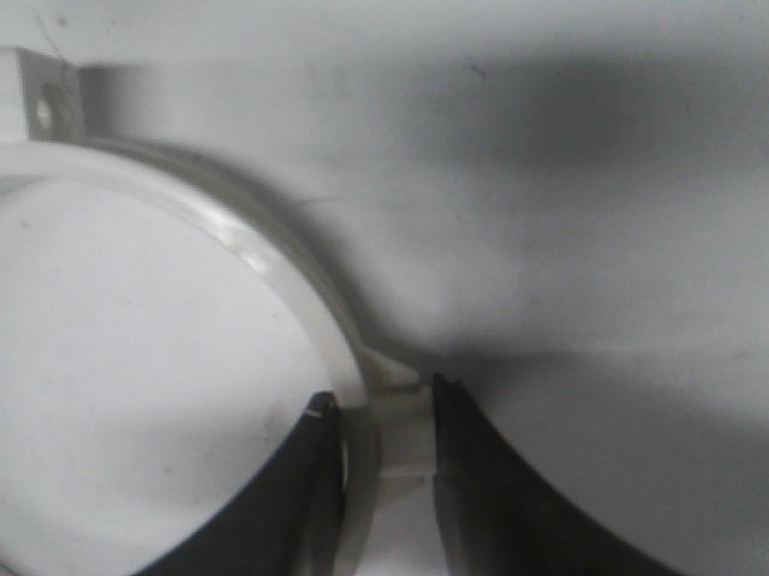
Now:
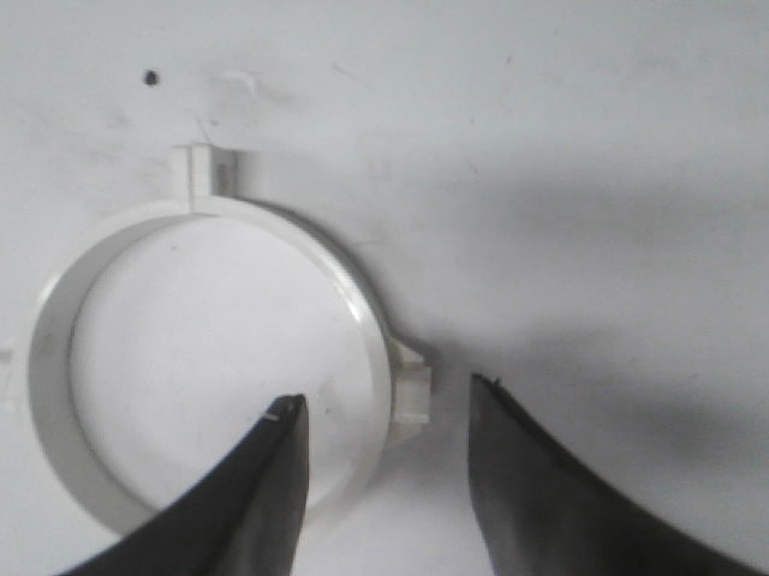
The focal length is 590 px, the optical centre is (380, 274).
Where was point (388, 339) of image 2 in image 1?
[359, 349]
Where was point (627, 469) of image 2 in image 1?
[727, 512]
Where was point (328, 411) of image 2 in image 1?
hidden
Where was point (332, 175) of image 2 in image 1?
[255, 95]
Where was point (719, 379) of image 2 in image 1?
out of view
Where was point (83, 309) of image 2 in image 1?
out of view
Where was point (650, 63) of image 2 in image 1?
out of view
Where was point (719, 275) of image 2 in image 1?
out of view
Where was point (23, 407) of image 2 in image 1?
out of view
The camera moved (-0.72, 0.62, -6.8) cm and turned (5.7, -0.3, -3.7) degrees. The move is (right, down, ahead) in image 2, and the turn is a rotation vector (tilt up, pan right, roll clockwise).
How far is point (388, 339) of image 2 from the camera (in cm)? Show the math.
Match in image 1: (359, 349)
Lens distortion: small
Without the rotation = (359, 349) rotated by (-5.7, 0.3, 3.7) degrees = (355, 408)
Disparity in y = 408 − 339 = 69 px
Pixels from centre = 408 − 274 = 134 px
Depth = (focal length × move down − pixels from centre × move ahead) ÷ disparity = (590 × 0.62 − 134 × (-6.8)) ÷ 69 = (365.8 − (-911.2)) ÷ 69 = 1277 ÷ 69 = 18.5 cm
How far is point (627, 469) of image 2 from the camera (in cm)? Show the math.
Match in image 1: (727, 512)
Lens distortion: small
Without the rotation = (727, 512) rotated by (-5.7, 0.3, 3.7) degrees = (730, 608)
Disparity in y = 608 − 469 = 139 px
Pixels from centre = 608 − 274 = 334 px
Depth = (focal length × move down − pixels from centre × move ahead) ÷ disparity = (590 × 0.62 − 334 × (-6.8)) ÷ 139 = (365.8 − (-2271.2)) ÷ 139 = 2637 ÷ 139 = 19.0 cm
